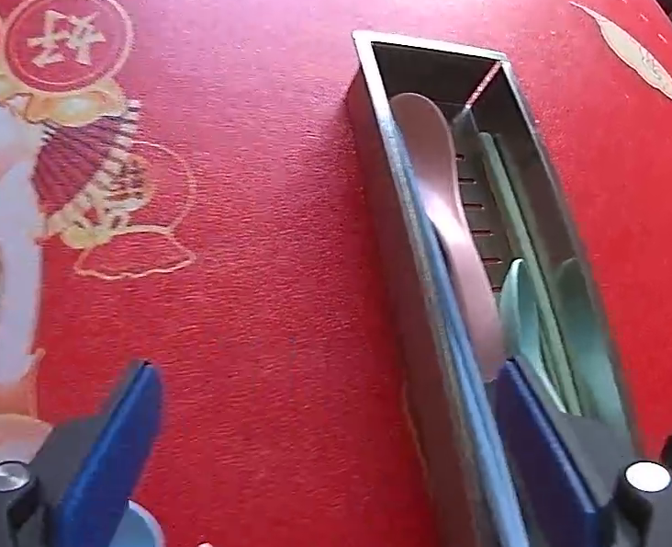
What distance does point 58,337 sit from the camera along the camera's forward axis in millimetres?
204

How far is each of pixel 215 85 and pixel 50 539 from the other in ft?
0.824

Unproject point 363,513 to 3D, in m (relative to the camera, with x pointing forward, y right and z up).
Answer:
(0.215, 0.011, -0.097)

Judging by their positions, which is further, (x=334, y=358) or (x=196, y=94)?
(x=196, y=94)

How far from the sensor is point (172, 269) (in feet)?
0.758

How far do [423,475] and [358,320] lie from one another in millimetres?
74

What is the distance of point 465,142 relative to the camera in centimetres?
31.6

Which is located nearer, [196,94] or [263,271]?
[263,271]

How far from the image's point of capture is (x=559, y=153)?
34.3 cm

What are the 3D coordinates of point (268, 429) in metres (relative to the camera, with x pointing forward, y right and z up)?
(0.218, -0.026, -0.062)

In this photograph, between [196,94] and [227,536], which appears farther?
[196,94]

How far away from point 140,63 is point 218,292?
13.2cm

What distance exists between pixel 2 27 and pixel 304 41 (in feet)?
0.577

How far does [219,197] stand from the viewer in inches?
9.91

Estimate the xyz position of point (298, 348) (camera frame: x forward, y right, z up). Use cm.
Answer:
(23.5, -1.5, -3.2)

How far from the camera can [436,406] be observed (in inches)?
8.73

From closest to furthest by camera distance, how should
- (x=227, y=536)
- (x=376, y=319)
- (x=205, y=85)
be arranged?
(x=227, y=536) → (x=376, y=319) → (x=205, y=85)

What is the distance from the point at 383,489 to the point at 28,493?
0.172 metres

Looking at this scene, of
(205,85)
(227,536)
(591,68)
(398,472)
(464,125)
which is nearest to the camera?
(227,536)

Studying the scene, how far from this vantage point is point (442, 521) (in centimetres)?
21.8

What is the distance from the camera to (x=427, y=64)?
0.290 m

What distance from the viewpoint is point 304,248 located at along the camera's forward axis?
0.838 feet

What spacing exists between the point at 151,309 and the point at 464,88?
0.215 m
